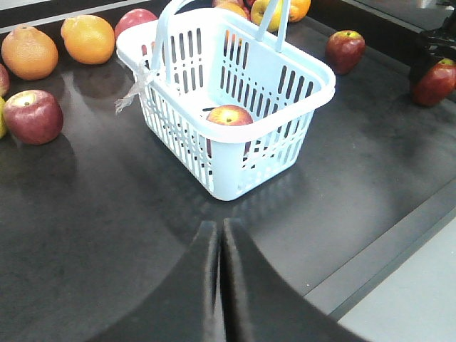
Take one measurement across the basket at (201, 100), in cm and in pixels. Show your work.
True size ≈ 23.5 cm
Opposite edges: (152, 130), (292, 46)
Size in the image = √((292 - 152)² + (130 - 46)²) = 163 px
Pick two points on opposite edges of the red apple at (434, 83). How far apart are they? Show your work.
True size ≈ 5.6 cm
Opposite edges: (426, 72), (445, 97)
Size in the image = √((445 - 426)² + (97 - 72)²) = 31 px
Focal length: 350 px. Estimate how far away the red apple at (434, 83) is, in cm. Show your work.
Distance = focal length · true size / size in the image = 350 · 5.6 / 31 = 63.2 cm
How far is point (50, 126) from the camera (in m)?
0.522
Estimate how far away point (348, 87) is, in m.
0.678
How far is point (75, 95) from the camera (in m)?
0.640
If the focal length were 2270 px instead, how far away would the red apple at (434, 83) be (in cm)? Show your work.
Distance = focal length · true size / size in the image = 2270 · 5.6 / 31 = 410.1 cm
